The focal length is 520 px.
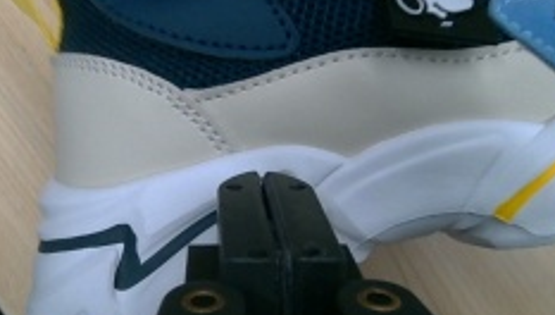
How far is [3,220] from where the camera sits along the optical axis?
0.180m

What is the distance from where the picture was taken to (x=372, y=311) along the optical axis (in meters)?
0.069

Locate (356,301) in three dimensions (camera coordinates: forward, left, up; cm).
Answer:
(7.1, -1.0, -2.0)

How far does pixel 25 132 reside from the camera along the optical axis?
0.185 meters

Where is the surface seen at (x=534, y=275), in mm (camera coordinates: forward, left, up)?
(204, -96, -45)

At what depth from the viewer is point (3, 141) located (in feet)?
0.602

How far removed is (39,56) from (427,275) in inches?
6.63

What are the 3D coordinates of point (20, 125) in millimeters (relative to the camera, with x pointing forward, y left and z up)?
(185, 96, 12)

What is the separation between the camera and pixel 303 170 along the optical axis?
111 mm

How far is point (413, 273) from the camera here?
0.655 ft

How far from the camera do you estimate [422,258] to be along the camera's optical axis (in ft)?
0.657

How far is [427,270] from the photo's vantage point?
0.200m

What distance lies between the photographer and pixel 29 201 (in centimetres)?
18.3
